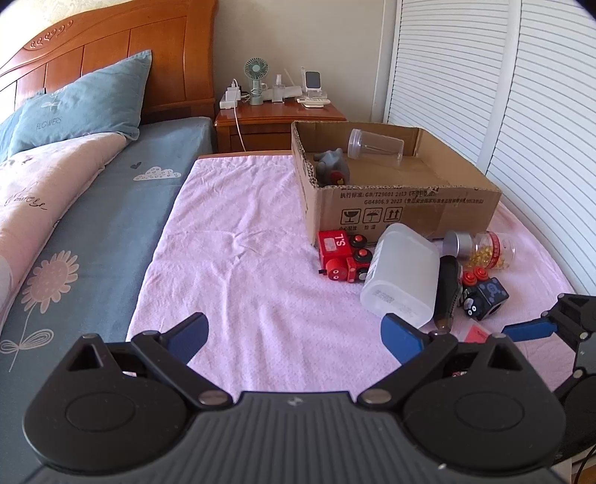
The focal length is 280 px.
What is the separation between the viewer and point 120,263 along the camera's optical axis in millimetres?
394

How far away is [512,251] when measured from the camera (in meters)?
0.255

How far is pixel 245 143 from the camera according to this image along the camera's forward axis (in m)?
0.942

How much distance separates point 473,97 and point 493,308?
2.509 feet

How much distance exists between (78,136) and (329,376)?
41.14 inches

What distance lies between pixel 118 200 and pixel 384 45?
1.321m

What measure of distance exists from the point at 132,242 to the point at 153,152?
1.402 feet

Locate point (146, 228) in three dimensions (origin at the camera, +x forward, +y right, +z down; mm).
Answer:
(464, -275, -41)

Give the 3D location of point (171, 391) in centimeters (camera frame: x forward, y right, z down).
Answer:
(5.9, -3.1, 3.6)

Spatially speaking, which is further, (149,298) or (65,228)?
(65,228)

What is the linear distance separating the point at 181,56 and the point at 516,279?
4.048 ft

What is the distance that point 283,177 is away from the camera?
0.427 m

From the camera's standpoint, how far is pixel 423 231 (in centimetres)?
30.2

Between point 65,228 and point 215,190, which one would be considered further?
point 65,228

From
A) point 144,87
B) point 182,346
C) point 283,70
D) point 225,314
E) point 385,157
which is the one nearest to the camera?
point 182,346

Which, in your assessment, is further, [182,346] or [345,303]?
[345,303]

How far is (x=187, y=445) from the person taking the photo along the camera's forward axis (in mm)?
42

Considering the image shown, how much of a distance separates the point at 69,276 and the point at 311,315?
419mm

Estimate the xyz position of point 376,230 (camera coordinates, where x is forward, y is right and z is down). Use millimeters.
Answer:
(295, 90, -21)

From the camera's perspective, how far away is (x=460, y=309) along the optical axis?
0.792 ft

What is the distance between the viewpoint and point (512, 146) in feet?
1.668

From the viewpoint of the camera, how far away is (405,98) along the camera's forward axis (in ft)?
3.469

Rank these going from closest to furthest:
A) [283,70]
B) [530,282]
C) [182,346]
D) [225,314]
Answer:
[182,346] → [225,314] → [530,282] → [283,70]
